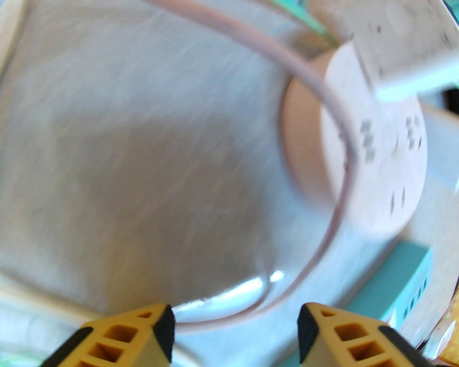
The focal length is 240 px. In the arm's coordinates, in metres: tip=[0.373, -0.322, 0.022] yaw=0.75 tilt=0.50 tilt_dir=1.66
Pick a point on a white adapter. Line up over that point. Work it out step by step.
White adapter: at (389, 130)
Going straight down, the gripper lands at: (208, 289)
Error right in the image ≈ 0.079 m
Error up in the image ≈ 0.076 m
Image right, in the arm's axes = (cos(yaw), sin(yaw)) = (cos(0.75), sin(0.75)) = (0.732, 0.682)
Image up, in the arm's axes = (-sin(yaw), cos(yaw)) = (-0.682, 0.732)
Move = error right · image right + error up · image up = 0.079 · (0.732, 0.682) + 0.076 · (-0.682, 0.732) = (0.006, 0.110) m
New position = tip + move = (0.373, -0.322) + (0.006, 0.110) = (0.379, -0.212) m
Length of the move = √(0.006² + 0.110²) = 0.110 m
Lined up already (within 0.02 m)? 0.110 ≥ 0.02, so no
